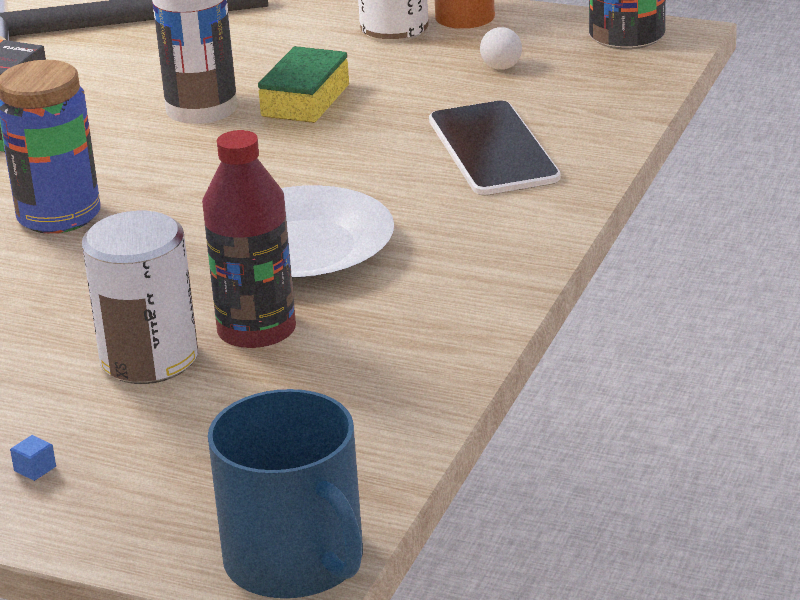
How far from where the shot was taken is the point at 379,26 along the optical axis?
200.6 centimetres

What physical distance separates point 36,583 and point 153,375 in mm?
224

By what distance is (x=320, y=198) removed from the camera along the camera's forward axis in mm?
1718

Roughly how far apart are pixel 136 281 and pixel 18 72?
307mm

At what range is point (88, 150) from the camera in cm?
170.1

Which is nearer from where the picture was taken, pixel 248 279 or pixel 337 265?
pixel 248 279

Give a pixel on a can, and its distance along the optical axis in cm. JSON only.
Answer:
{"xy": [140, 296], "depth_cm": 147.1}

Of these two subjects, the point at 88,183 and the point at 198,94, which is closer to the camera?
the point at 88,183

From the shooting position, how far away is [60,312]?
1.608 m

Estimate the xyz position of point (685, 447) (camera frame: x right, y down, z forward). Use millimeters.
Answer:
(392, 203, 2813)

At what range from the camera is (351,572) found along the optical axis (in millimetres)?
1258

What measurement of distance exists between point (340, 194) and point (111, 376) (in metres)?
0.296

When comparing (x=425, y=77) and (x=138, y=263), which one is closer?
(x=138, y=263)

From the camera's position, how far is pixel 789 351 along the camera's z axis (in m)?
3.005

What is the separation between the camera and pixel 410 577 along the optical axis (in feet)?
8.538

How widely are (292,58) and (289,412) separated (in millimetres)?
659

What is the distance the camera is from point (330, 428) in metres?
1.320

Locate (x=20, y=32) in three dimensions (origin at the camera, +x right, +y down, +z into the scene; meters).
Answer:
(-0.383, -0.270, 2.068)

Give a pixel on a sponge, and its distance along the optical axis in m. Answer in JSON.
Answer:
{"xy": [303, 84], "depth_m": 1.863}
